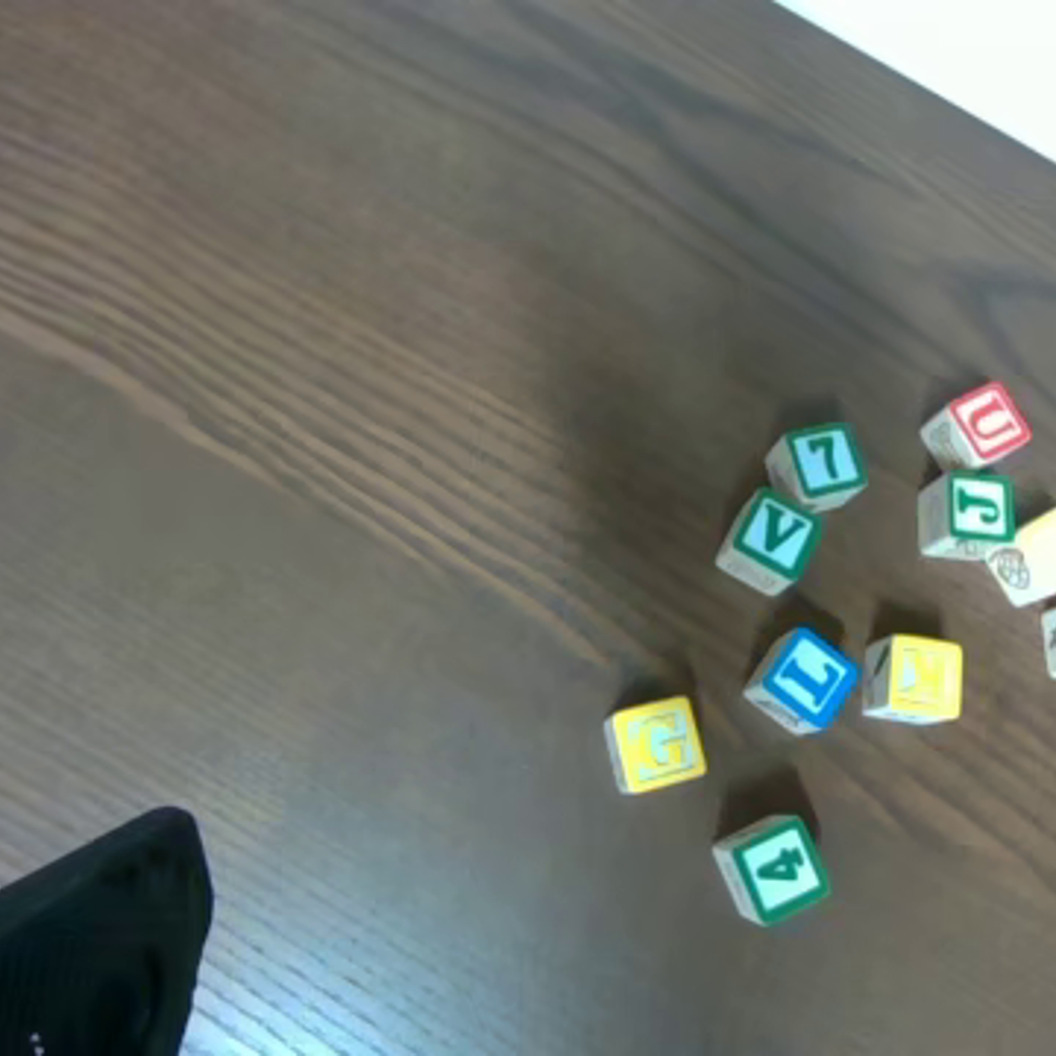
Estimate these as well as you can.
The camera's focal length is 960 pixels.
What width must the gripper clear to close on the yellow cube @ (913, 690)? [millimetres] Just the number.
36

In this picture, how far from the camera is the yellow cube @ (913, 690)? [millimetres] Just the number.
377

